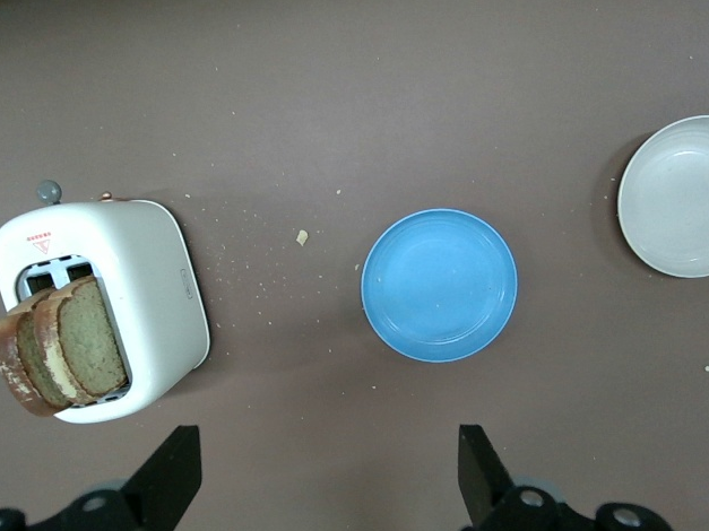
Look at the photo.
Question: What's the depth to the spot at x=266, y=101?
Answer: 0.55 m

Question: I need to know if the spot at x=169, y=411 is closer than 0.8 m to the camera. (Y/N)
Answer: Y

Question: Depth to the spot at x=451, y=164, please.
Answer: 0.56 m

